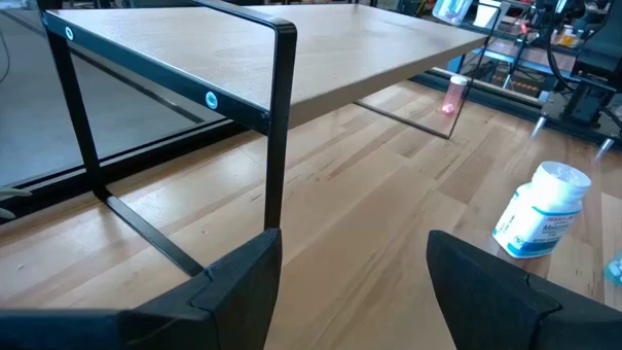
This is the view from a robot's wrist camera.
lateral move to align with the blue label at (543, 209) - 16.3 cm to the right
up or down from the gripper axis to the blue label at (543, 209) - down
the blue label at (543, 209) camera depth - 27.1 cm
